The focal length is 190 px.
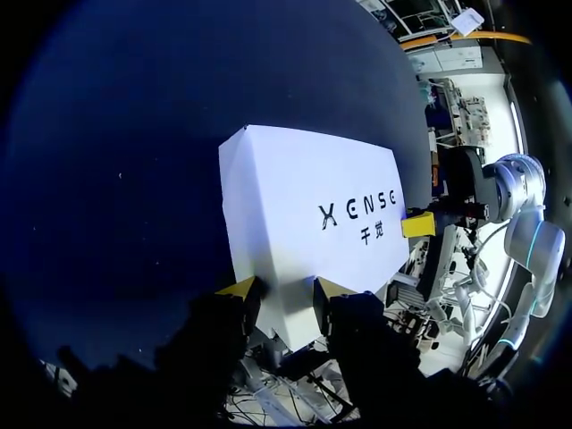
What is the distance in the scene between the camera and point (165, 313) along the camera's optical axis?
0.11m

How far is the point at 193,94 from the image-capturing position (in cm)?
10.8

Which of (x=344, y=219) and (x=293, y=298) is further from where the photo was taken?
(x=344, y=219)

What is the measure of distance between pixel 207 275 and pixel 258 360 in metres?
1.12

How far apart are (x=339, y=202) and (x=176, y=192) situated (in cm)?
11.1

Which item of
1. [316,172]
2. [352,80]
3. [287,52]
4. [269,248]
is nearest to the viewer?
[269,248]

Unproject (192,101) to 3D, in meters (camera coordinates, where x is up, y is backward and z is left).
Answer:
(0.079, -0.109, 0.069)

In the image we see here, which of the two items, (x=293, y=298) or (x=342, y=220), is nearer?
(x=293, y=298)

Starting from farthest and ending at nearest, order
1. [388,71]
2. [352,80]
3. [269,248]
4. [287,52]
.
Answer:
[388,71], [352,80], [287,52], [269,248]

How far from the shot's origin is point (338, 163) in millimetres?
128

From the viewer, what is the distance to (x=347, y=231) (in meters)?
0.13

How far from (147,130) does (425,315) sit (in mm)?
2166

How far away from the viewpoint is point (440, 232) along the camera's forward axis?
0.505 ft

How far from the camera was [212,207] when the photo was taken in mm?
128

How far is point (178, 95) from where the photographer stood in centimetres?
10.1

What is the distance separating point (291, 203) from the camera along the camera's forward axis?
10.3 cm

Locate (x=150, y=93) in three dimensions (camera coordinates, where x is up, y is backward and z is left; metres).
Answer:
(0.083, -0.088, 0.098)

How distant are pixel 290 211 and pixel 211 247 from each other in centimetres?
6.9

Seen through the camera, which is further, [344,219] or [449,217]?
[449,217]

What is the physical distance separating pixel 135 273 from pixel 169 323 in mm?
50

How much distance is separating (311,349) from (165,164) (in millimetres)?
1171

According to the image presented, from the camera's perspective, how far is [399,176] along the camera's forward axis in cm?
30.7

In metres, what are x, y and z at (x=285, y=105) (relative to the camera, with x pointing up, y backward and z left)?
(0.096, -0.154, 0.002)
